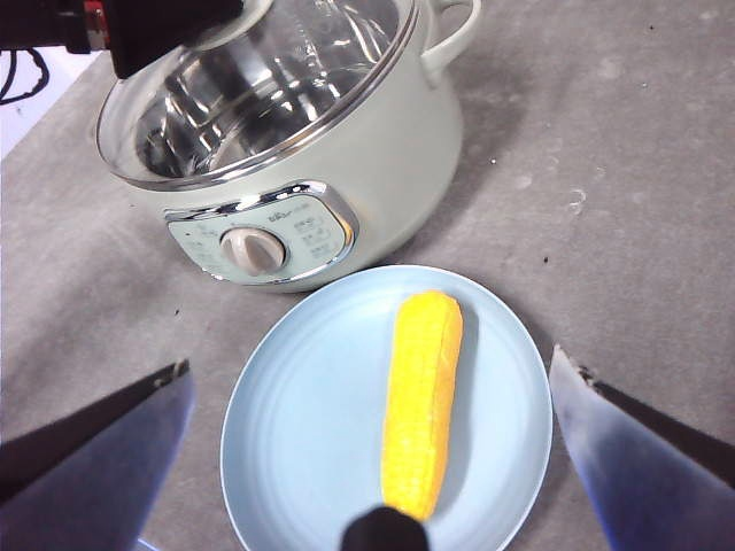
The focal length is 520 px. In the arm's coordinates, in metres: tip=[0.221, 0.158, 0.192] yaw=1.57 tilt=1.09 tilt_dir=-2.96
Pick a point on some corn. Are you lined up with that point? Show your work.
Corn: at (423, 403)
Where the gripper would land, going straight down: (483, 532)
Gap right in the picture ≈ -0.020 m
Gap up in the picture ≈ 0.058 m
Picture right, in the arm's axes = (cos(yaw), sin(yaw)) = (cos(1.57), sin(1.57)) = (0.001, 1.000)
Picture up, in the arm's axes = (-sin(yaw), cos(yaw)) = (-1.000, 0.001)
Move = gap right · picture right + gap up · picture up = -0.020 · (0.001, 1.000) + 0.058 · (-1.000, 0.001) = (-0.058, -0.020) m
Goal = tip + move = (0.221, 0.158) + (-0.058, -0.020) = (0.163, 0.138) m
Distance to move = √((-0.058)² + (-0.020)²) = 0.061 m
Lined up (within 0.02 m)? 0.061 ≥ 0.02, so no
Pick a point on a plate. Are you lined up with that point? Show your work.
Plate: at (287, 424)
Where the gripper would land, going straight down: (483, 532)
Gap right in the picture ≈ -0.119 m
Gap up in the picture ≈ 0.074 m
Picture right, in the arm's axes = (cos(yaw), sin(yaw)) = (cos(1.57), sin(1.57)) = (0.001, 1.000)
Picture up, in the arm's axes = (-sin(yaw), cos(yaw)) = (-1.000, 0.001)
Move = gap right · picture right + gap up · picture up = -0.119 · (0.001, 1.000) + 0.074 · (-1.000, 0.001) = (-0.074, -0.119) m
Goal = tip + move = (0.221, 0.158) + (-0.074, -0.119) = (0.147, 0.039) m
Distance to move = √((-0.074)² + (-0.119)²) = 0.140 m
Lined up (within 0.02 m)? 0.140 ≥ 0.02, so no
